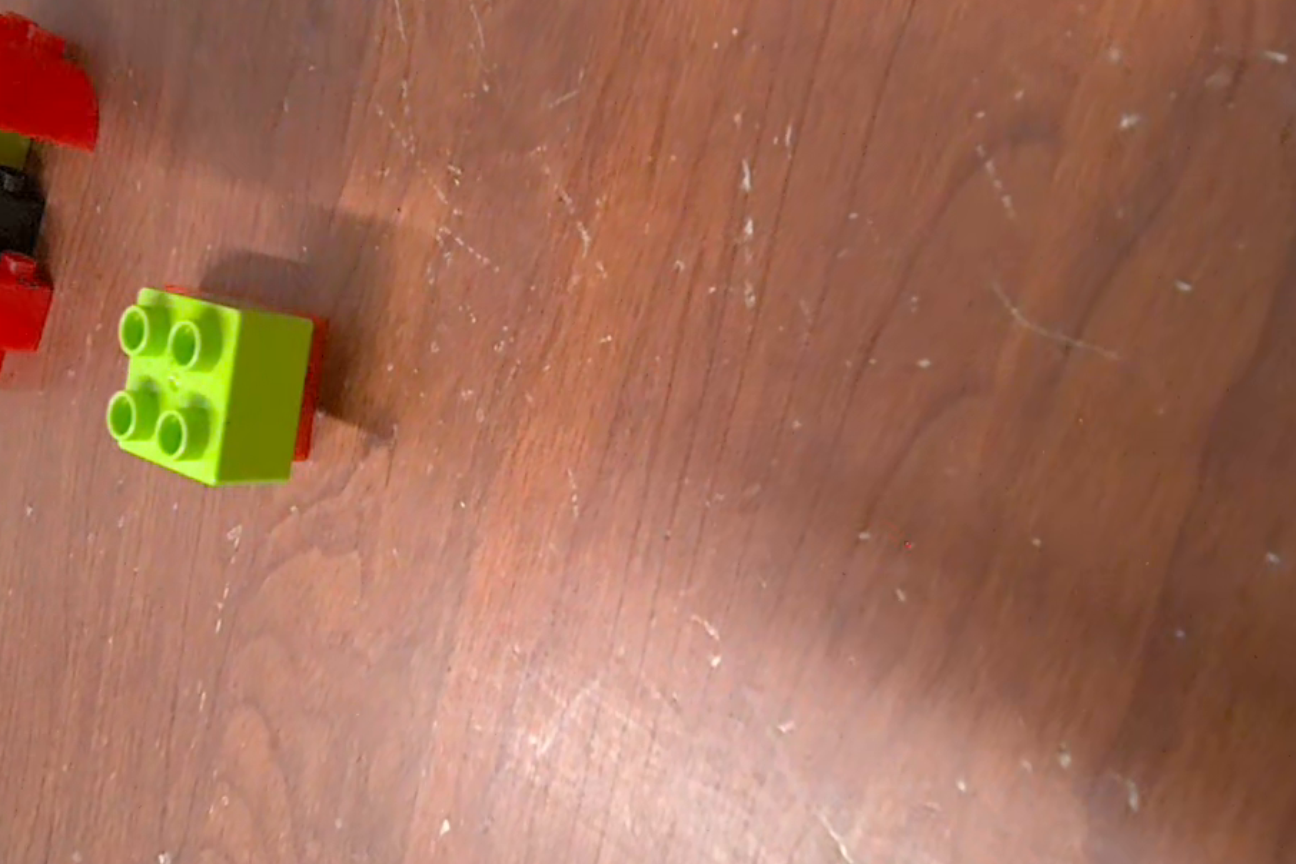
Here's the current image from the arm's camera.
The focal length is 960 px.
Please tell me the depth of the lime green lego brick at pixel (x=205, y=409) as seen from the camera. 18.4cm
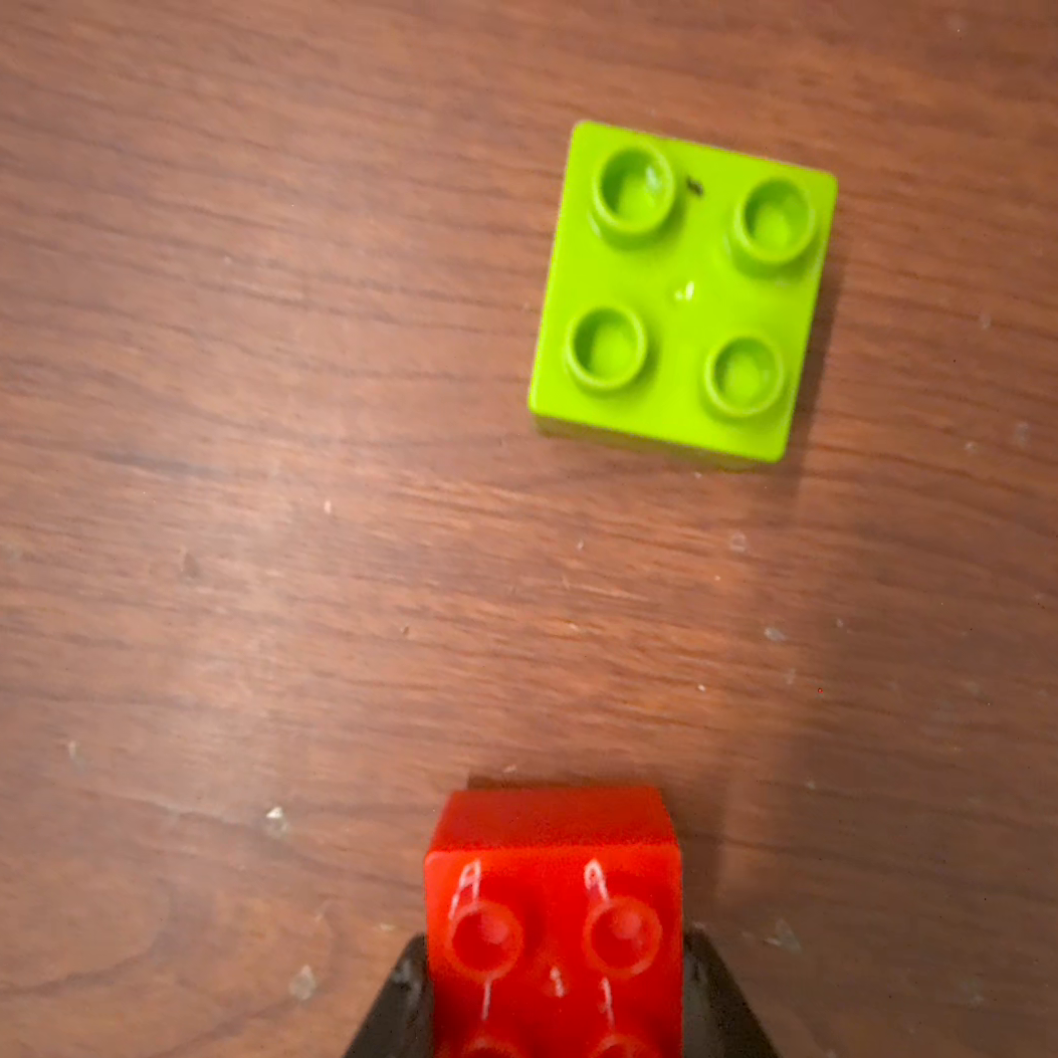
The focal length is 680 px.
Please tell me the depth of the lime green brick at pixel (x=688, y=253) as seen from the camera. 7.9cm
